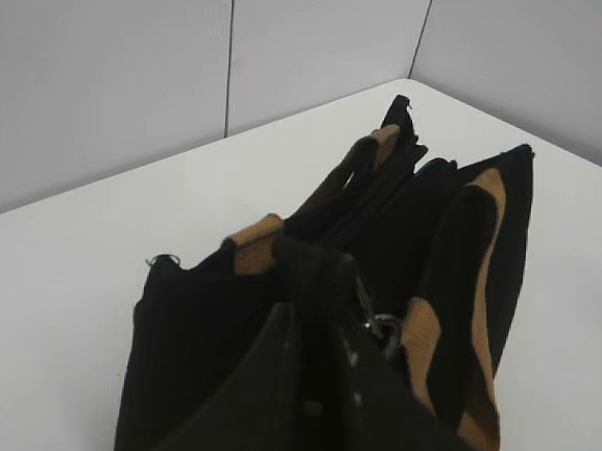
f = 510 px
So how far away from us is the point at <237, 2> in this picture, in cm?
Roughly 55.4 cm
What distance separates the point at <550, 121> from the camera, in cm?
Roughly 79.5 cm
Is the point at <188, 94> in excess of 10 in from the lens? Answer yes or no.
Yes
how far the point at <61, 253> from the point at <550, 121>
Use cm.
Roughly 71.2 cm
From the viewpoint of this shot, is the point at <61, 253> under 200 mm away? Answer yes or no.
No
